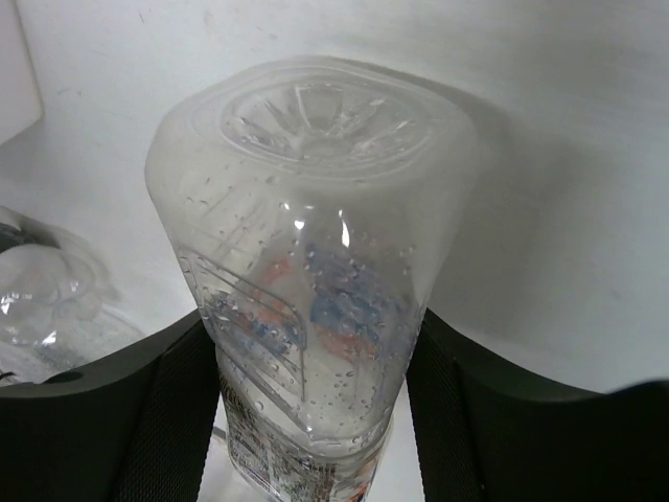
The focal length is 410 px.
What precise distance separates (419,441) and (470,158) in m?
0.084

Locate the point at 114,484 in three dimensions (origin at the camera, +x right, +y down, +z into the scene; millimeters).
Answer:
(-40, 41, 73)

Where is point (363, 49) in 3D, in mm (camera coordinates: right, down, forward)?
(8, -59, 116)

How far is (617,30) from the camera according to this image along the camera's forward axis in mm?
90

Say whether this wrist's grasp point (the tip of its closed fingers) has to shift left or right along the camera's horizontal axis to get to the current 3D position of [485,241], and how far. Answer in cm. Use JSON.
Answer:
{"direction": "right", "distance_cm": 5.7}

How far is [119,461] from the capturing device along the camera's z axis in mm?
70

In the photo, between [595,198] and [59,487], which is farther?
[595,198]

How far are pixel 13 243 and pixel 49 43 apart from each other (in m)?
0.152

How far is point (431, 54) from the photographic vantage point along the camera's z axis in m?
0.109

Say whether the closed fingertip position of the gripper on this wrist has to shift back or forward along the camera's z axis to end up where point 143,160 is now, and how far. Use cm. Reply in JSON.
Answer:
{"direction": "forward", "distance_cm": 3.7}

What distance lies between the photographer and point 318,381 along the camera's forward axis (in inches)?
4.05

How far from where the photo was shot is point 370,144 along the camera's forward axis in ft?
0.417

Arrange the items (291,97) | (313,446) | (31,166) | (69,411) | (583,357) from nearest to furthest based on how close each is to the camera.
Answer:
(69,411) < (313,446) < (291,97) < (583,357) < (31,166)

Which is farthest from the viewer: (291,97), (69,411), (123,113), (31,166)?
(31,166)

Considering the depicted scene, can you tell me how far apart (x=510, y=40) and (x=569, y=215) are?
53 millimetres

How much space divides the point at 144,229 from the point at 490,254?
0.178m

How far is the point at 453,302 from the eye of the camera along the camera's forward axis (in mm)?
162

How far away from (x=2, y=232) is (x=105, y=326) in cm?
10.3

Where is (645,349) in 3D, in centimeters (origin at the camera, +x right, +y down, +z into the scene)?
(10.6, 3.2, 13.8)

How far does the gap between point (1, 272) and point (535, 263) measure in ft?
0.927

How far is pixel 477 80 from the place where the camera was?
0.108 meters

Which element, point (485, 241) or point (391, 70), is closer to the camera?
point (391, 70)

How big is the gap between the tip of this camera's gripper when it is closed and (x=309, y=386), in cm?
4.9

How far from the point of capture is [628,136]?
0.333ft

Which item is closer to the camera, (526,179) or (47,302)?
(526,179)

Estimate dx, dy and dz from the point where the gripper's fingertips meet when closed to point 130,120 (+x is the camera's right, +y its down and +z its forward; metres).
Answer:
(-0.081, -0.075, 0.024)

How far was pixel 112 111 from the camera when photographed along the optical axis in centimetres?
17.5
